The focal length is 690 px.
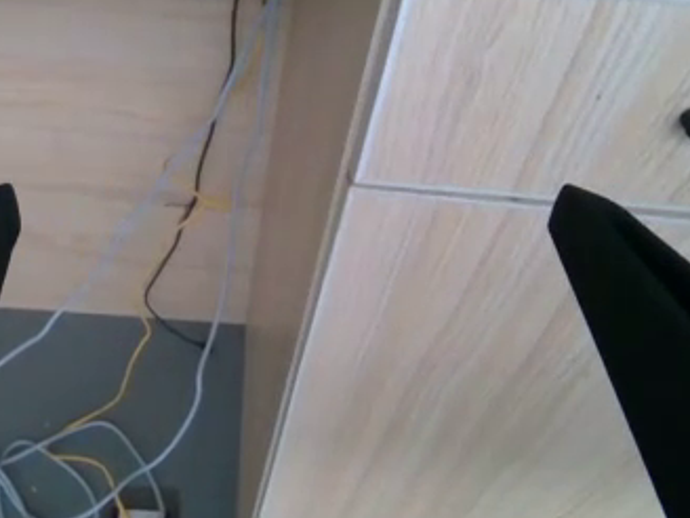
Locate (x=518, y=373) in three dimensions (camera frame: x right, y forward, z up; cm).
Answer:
(11.9, 52.4, -8.1)

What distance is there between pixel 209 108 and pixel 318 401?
1.743 feet

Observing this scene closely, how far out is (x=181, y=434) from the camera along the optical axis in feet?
3.823

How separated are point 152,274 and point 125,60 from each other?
1.416 feet

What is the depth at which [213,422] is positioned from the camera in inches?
46.87

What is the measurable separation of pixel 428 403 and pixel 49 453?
79.7cm

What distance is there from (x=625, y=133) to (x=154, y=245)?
908mm

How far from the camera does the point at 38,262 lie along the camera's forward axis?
1.173 metres

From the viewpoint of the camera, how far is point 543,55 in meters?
0.318

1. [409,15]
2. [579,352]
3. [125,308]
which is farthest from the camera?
[125,308]

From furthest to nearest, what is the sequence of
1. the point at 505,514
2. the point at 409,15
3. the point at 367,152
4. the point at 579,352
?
the point at 505,514 > the point at 579,352 > the point at 367,152 > the point at 409,15

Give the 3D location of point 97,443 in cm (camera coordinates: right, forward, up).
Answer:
(-40.3, 113.1, -30.4)

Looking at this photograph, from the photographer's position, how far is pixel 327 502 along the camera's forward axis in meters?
0.713

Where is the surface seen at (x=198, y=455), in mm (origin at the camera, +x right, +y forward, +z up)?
(-238, 1152, -324)

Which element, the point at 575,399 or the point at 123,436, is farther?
the point at 123,436

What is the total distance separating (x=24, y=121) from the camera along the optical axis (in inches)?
37.39

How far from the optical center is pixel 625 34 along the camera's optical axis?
12.31 inches

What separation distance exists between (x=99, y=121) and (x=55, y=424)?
1.708 ft

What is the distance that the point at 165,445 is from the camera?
3.769 ft

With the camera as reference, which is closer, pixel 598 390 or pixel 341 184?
pixel 341 184

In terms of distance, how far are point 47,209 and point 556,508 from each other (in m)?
0.821

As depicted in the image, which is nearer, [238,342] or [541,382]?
[541,382]

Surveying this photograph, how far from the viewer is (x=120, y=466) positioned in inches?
43.97
